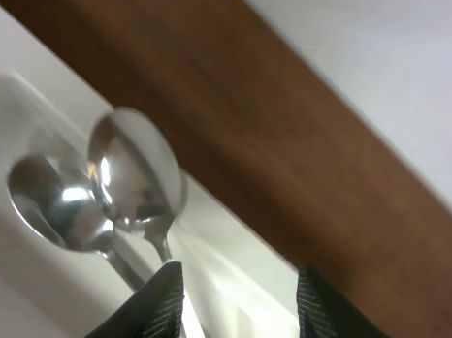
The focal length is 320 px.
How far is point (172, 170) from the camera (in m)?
0.162
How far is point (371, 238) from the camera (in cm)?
22.9
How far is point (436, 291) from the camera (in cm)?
23.1
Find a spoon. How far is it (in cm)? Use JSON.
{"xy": [135, 172], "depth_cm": 15.7}
